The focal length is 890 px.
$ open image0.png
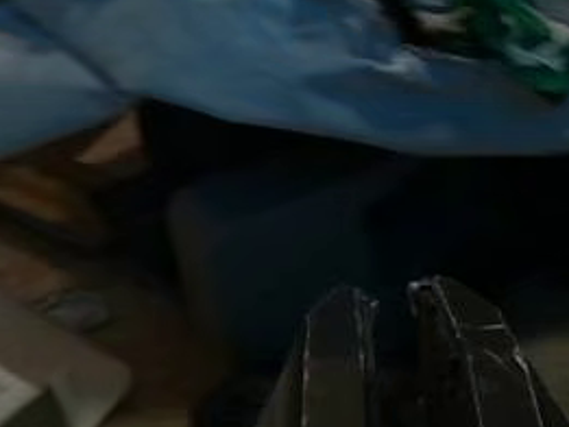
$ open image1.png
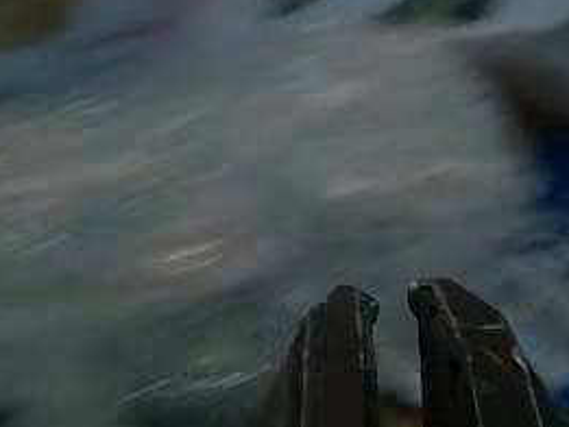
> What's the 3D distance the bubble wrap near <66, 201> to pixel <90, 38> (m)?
Best guess: 0.053 m.
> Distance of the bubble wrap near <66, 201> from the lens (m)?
Roughly 0.180 m from the viewpoint.
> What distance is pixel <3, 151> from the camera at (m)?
About 0.194 m from the camera.
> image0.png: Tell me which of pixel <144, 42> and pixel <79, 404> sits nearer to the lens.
Looks like pixel <144, 42>.
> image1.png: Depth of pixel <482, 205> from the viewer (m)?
Close to 0.189 m.
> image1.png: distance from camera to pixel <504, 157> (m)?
The depth is 0.197 m.
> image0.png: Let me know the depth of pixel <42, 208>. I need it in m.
Around 0.330 m.
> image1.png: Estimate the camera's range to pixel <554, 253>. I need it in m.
0.223 m from the camera.
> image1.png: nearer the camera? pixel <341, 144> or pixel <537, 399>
The nearer one is pixel <537, 399>.
